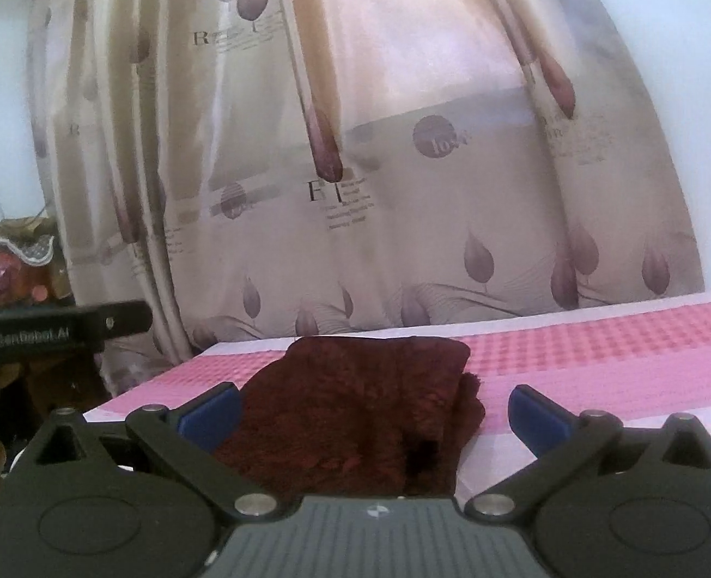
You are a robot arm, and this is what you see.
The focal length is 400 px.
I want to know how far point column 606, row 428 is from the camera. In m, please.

0.071 meters

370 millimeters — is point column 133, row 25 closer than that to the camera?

no

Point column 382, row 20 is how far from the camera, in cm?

63.6 centimeters

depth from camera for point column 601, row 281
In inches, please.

22.5 inches

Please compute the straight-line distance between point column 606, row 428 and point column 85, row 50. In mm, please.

1443 millimeters

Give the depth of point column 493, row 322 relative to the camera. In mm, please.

657 millimeters

